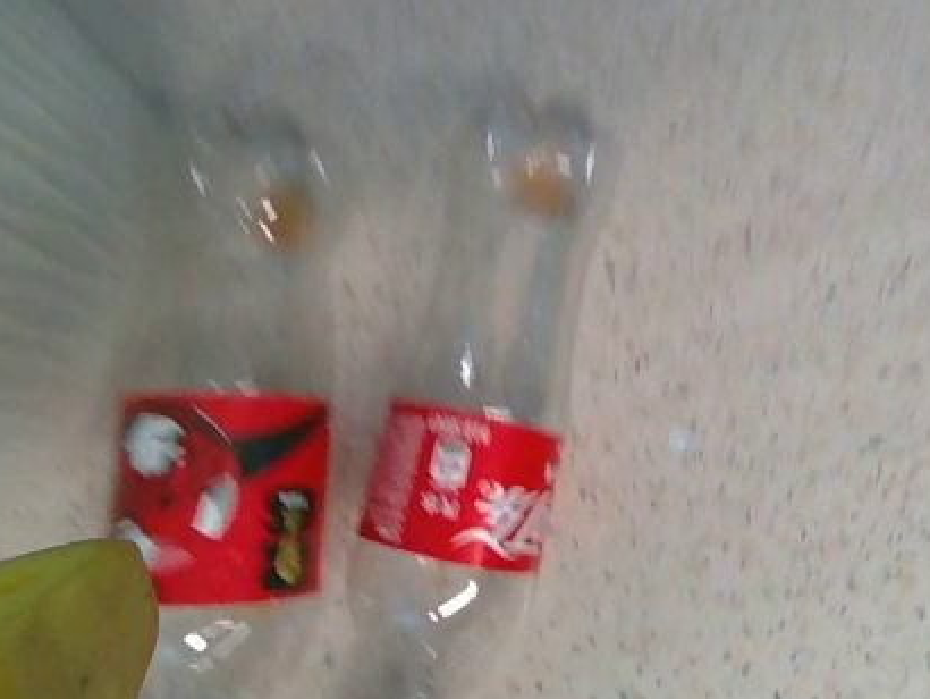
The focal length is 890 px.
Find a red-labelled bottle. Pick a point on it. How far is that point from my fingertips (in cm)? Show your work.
Where the fingertips would meet: pixel (572, 593), depth ≈ 9.3 cm
Red-labelled bottle: pixel (461, 484), depth ≈ 27.3 cm
Forward = object depth - fingertip depth = 27.3 - 9.3 = 18.0 cm
Right of the fingertips ≈ -3.2 cm
Down from the fingertips ≈ 3.2 cm
Distance = sqrt(forward^2 + right^2 + down^2) = sqrt(18.0^2 + (-3.2)^2 + 3.2^2) = 18.6 cm
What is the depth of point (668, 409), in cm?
33.5
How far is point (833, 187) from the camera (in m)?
0.351
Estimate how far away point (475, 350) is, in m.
0.345
